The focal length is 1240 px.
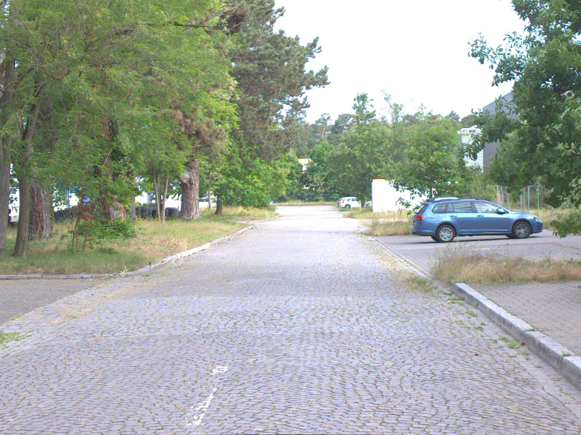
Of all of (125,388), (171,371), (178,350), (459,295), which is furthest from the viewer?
(459,295)

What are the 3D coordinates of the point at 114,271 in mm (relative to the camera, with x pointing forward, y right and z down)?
(25903, -3656, 1115)

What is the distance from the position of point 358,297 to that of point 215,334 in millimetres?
5548

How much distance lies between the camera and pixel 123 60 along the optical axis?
24.4 m

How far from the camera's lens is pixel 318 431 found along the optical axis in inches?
318

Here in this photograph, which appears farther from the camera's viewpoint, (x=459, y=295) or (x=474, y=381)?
(x=459, y=295)

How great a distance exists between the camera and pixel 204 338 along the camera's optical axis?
44.7 feet

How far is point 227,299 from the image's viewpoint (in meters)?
18.8

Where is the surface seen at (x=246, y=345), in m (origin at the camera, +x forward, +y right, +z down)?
(12.86, -0.46, 1.32)

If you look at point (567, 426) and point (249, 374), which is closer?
point (567, 426)

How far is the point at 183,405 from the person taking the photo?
918 centimetres

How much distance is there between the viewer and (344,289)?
20692 mm

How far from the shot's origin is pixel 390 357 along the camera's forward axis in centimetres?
1213

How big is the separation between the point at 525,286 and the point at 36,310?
753 centimetres

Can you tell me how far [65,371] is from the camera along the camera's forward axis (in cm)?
1146

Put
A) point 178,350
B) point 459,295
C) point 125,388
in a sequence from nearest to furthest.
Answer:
point 125,388 < point 178,350 < point 459,295

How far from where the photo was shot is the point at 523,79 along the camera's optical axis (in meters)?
22.3

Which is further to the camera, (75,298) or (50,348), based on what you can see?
(75,298)

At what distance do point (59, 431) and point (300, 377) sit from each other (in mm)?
2849

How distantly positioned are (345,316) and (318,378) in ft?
17.9

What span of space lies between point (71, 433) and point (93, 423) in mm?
505

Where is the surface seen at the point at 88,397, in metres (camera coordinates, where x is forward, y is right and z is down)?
(9.69, -1.58, 1.39)

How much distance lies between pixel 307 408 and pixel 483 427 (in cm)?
131
